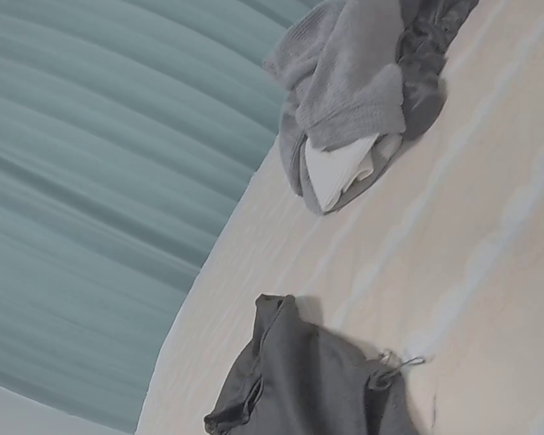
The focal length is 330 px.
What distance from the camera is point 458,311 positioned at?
0.133 meters

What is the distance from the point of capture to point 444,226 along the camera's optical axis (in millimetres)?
174

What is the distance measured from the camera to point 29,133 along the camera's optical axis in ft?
4.798

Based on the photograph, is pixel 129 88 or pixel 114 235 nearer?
pixel 129 88

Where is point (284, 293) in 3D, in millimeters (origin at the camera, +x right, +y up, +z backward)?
(12, -79, -345)

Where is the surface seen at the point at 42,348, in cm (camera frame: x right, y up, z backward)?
(-153.9, -74.5, -183.9)

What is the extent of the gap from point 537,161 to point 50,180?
6.163 feet

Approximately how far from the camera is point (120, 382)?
2016 mm

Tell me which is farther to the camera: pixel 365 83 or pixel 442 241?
pixel 365 83

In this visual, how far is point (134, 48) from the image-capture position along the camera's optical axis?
1409mm

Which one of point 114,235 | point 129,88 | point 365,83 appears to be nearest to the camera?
point 365,83

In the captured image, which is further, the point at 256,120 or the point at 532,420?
the point at 256,120

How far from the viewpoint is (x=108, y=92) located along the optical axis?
1.454m

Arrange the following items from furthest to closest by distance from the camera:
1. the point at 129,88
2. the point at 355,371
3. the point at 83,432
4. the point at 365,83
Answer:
1. the point at 83,432
2. the point at 129,88
3. the point at 365,83
4. the point at 355,371

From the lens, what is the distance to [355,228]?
0.273 m

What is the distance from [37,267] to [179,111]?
1162mm

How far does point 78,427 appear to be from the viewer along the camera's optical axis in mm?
1990

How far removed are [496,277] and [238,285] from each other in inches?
19.75

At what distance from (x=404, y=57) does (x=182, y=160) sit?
4.576 ft

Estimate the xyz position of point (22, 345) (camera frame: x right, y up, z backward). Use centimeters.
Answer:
(-168.2, -71.8, -181.3)

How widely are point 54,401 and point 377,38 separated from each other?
279.7cm

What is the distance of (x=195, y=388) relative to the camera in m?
0.521

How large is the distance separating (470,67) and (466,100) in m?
0.046
